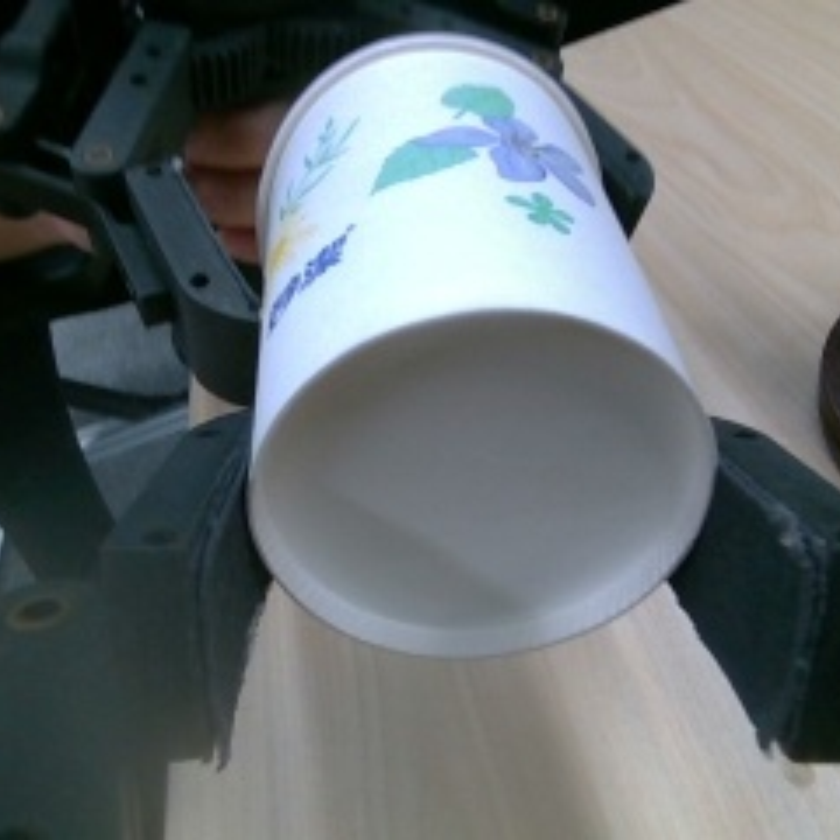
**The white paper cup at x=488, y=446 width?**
4.2 cm

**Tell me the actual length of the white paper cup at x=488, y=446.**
7.8 cm

